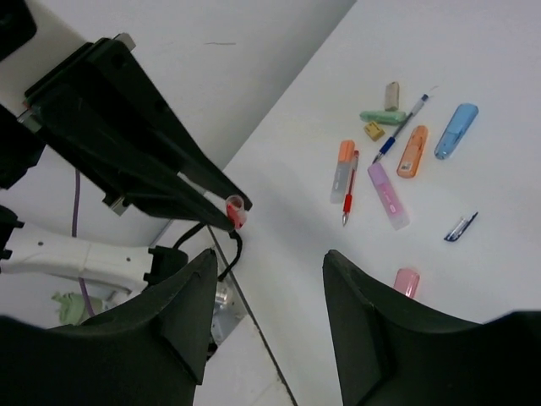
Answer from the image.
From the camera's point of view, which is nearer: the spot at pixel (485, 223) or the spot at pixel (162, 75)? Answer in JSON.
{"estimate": "spot at pixel (485, 223)"}
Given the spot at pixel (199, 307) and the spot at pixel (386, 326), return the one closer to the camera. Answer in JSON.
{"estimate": "spot at pixel (386, 326)"}
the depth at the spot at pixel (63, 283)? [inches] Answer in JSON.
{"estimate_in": 33.0}
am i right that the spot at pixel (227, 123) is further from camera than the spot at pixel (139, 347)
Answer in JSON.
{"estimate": true}
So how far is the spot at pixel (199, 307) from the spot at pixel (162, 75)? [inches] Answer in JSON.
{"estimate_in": 29.8}
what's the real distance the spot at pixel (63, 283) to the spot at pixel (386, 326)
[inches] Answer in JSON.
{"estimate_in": 38.2}
